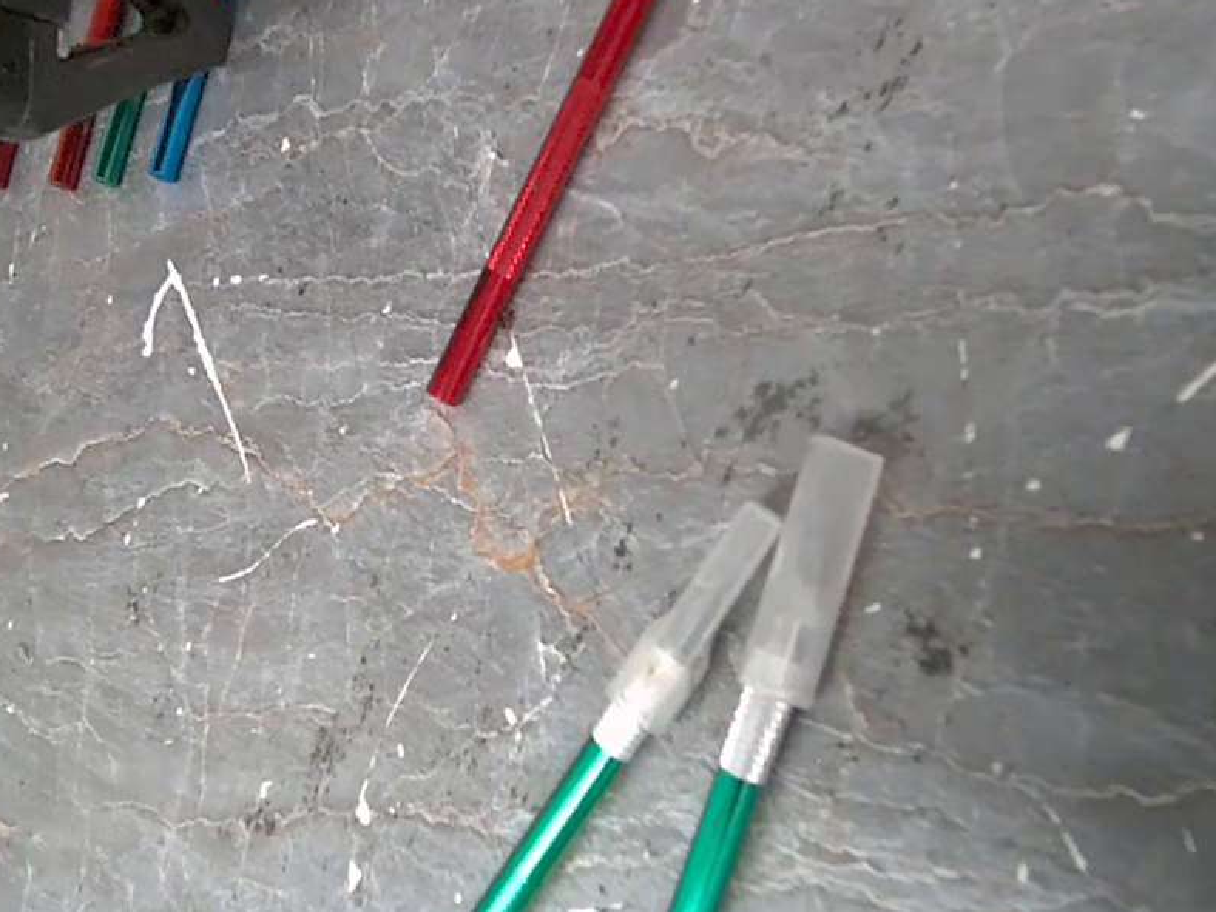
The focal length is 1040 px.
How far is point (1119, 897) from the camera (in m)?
0.144
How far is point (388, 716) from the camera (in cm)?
21.7
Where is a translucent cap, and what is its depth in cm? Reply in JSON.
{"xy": [800, 601], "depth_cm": 16.5}
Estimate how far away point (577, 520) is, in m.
0.200
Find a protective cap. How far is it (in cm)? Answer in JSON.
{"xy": [667, 665], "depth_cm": 17.3}
